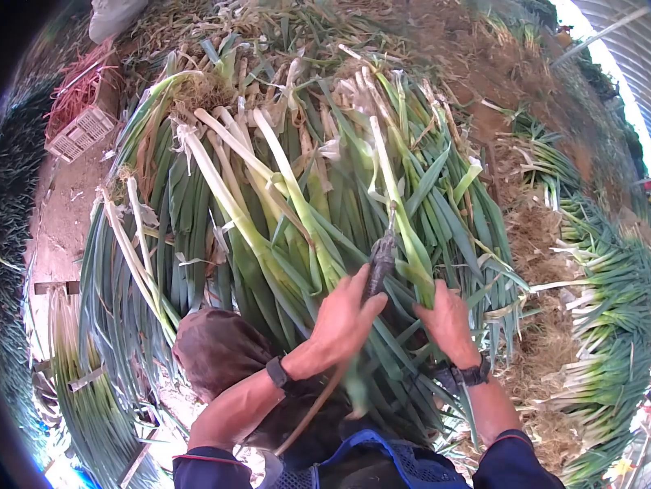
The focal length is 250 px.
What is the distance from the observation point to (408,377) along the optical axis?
16.58 inches

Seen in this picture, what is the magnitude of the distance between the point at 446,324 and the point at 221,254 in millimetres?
458

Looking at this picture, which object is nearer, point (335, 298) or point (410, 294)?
point (335, 298)

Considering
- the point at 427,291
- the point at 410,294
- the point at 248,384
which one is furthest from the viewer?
the point at 410,294

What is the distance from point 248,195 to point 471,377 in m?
0.577

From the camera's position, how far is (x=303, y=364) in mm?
299

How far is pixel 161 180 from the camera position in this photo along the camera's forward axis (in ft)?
1.500

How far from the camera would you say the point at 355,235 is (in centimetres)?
55.2

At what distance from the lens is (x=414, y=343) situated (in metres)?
0.501

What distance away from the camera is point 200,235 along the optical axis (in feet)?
1.592

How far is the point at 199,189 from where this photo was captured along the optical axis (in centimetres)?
49.0

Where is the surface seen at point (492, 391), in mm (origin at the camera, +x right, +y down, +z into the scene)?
(262, 239, 285)

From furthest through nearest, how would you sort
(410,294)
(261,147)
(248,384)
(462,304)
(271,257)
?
(261,147)
(410,294)
(271,257)
(462,304)
(248,384)

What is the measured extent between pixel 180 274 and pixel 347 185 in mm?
422

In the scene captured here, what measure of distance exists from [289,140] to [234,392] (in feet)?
1.853

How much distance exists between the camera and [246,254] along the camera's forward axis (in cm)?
48.6

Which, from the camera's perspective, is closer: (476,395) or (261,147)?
(476,395)

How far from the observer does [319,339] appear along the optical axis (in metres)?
0.319

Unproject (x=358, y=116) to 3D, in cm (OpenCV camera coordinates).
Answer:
(8.2, -35.2, 62.0)

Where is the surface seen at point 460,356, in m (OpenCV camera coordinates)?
(0.210, 0.178, 0.325)

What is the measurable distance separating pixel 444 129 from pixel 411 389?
69.4 cm

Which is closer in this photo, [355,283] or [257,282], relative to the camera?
[355,283]

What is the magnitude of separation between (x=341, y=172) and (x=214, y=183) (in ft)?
0.946
